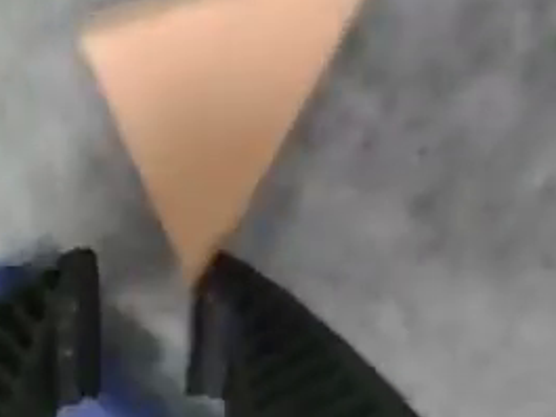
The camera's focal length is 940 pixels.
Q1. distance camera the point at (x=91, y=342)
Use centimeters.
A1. 11

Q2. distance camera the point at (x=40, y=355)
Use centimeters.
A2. 10

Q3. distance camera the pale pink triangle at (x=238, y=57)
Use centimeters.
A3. 10

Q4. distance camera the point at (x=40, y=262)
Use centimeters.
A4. 12

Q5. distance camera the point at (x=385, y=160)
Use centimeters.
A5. 12

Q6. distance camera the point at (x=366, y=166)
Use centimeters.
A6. 12

